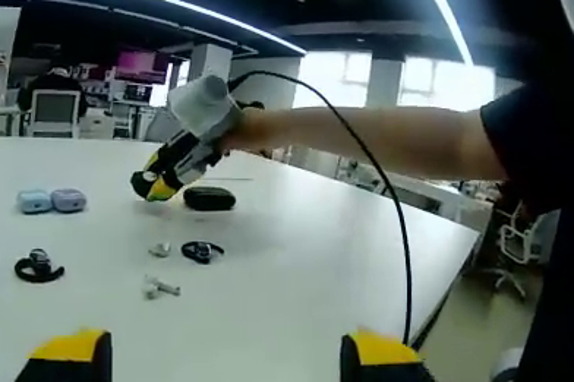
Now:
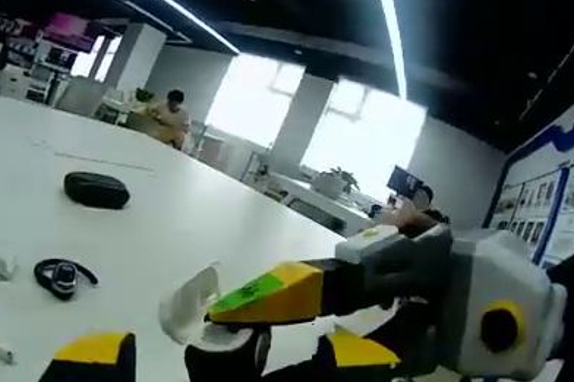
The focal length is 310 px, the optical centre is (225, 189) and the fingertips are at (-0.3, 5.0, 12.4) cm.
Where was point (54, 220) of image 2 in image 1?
[185, 221]
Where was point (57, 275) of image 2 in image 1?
[198, 249]
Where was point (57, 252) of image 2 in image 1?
[194, 238]
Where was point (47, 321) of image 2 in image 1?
[197, 273]
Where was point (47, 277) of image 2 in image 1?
[191, 251]
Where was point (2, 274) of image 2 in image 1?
[160, 254]
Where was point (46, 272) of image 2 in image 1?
[190, 249]
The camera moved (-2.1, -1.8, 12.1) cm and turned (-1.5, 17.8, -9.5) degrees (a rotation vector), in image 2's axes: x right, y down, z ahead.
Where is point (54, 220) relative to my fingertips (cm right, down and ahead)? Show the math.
Same point in image 1: (185, 221)
Lens distortion: too large to triangulate
Estimated depth ≈ 27.6 cm
Right of the camera ≈ -17.1 cm
Down from the camera ≈ 3.1 cm
From the fingertips = (right, down, depth) - fingertips = (-17.1, 3.1, 27.6) - (-0.3, 5.0, 12.4) = (-16.8, -1.9, 15.2) cm
Between the fingers? no
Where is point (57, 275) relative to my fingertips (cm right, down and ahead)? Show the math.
Same point in image 1: (198, 249)
Lens distortion: too large to triangulate
Estimated depth ≈ 18.9 cm
Right of the camera ≈ -11.8 cm
Down from the camera ≈ 6.1 cm
From the fingertips = (right, down, depth) - fingertips = (-11.8, 6.1, 18.9) - (-0.3, 5.0, 12.4) = (-11.5, 1.1, 6.5) cm
Between the fingers? no
